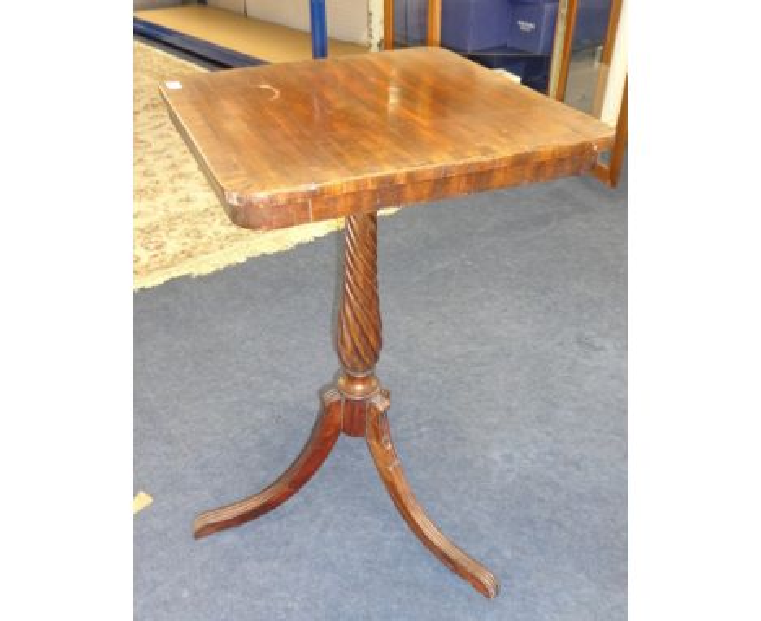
**Based on this photo, what's the distance between point (595,218) and the spiral twisted column at (360,298)?
[a] 0.60 meters
[b] 0.89 meters
[c] 1.32 meters
[d] 0.40 meters**
c

**Which one is more in the foreground, the table foot at (413,506) or the patterned area rug at (182,194)?
[a] the table foot
[b] the patterned area rug**
a

**How far into the scene is point (444,231), counting from the camera?
[a] 2.77 meters
[b] 0.88 meters
[c] 1.89 meters
[d] 1.29 meters**
a

**What distance is there between the patterned area rug at (182,194) and the table foot at (413,506)?
[a] 3.12 meters
[b] 1.49 meters
[c] 6.55 meters
[d] 0.71 meters**
b

**Do you think the spiral twisted column or point (595,218) is closer to the camera?
[a] point (595,218)
[b] the spiral twisted column**
b

**Does the camera see point (521,366) from a shorter distance than point (358,369)?
[a] Yes
[b] No**
b

**Distance, point (444,231) to point (521,366)?
[a] 0.37 meters
[b] 0.65 meters**
b

